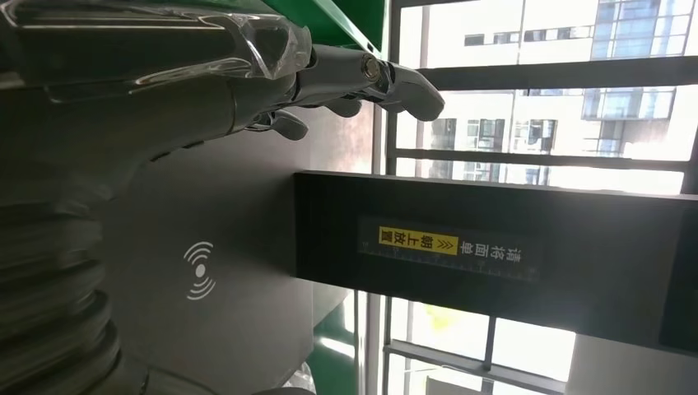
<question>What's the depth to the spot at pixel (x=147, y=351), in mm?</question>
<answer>Around 269 millimeters.</answer>
